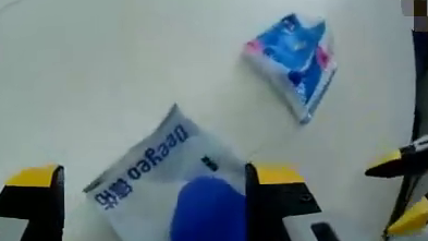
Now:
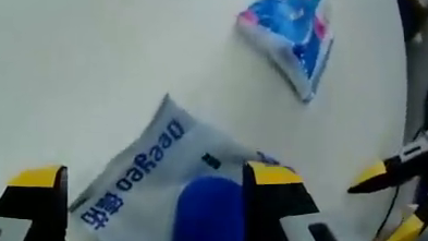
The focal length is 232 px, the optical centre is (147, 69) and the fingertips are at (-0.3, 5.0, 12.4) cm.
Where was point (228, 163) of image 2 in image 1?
[225, 168]
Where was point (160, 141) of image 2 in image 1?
[167, 140]
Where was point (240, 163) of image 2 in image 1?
[235, 169]
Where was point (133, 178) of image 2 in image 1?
[142, 169]
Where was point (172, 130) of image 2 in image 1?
[178, 133]
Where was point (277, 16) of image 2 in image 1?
[281, 47]
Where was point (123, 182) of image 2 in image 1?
[133, 171]
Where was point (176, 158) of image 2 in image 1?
[179, 158]
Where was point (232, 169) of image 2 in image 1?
[228, 174]
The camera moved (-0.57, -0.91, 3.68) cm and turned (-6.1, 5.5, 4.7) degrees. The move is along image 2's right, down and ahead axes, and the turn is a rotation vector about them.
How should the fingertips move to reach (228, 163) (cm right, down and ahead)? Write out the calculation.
In image 1: (225, 168)
Lens distortion: large, but it has little effect on this depth
Without the rotation = (225, 168) rotated by (6.1, -5.5, -4.7) degrees = (205, 132)
Parallax in y = 132 - 163 = -31 px
Pixels from centre = 132 - 69 = 63 px
Depth = (focal length * move down - pixels from centre * move ahead) / parallax = (232 * (-0.91) - 63 * 3.68) / (-31) = (-211.12 - 231.84) / (-31) = -442.96 / (-31) = 14.3 cm
Right of the camera ~ 5.5 cm
Down from the camera ~ 6.4 cm
Offset = (right, down, depth) - fingertips = (5.5, 6.4, 14.3) - (-0.3, 5.0, 12.4) = (5.8, 1.4, 1.9) cm
If I closed now, would that point be between the fingertips? no
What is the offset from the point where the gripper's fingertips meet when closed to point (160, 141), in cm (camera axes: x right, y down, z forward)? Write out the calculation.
In image 1: (167, 140)
Lens distortion: small
Without the rotation = (167, 140) rotated by (6.1, -5.5, -4.7) degrees = (149, 113)
Parallax in y = 113 - 141 = -28 px
Pixels from centre = 113 - 69 = 44 px
Depth = (focal length * move down - pixels from centre * move ahead) / parallax = (232 * (-0.91) - 44 * 3.68) / (-28) = (-211.12 - 161.92) / (-28) = -373.04 / (-28) = 13.3 cm
Right of the camera = (x - centre x) * depth / focal length = (160 - 147) * 13.3 / 232 = 0.7 cm
Down from the camera = (y - centre y) * depth / focal length = (141 - 69) * 13.3 / 232 = 4.1 cm
Offset = (right, down, depth) - fingertips = (0.7, 4.1, 13.3) - (-0.3, 5.0, 12.4) = (1.0, -0.9, 0.9) cm
If I closed now, would that point be between the fingertips? maybe
